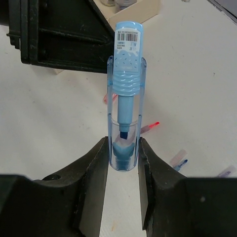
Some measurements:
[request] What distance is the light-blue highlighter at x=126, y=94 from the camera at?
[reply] ~5.1 in
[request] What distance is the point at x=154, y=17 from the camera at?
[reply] ~21.2 in
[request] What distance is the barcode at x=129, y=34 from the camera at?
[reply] ~5.0 in
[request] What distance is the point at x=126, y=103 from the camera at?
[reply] ~5.2 in
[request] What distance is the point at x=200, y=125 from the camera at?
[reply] ~16.2 in
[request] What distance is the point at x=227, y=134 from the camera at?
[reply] ~15.8 in
